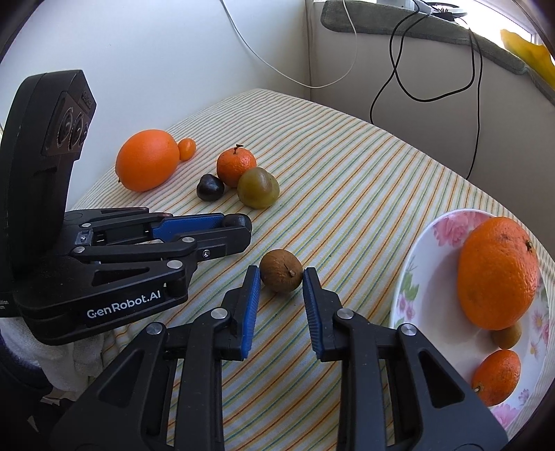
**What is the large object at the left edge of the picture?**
It is a black mechanical device with a rounded body and cylindrical parts.

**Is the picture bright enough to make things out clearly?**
Yes, the scene is brightly lit and the objects are easy to see.

**Is the small brown fruit at pixel [281, 275] out past 20 cm from the camera? True or false?**
False.

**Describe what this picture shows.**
A black robotic gripper reaches over a striped, light wood-look tabletop with several small round fruit-like items on it and a white plate holding more of them at the right.

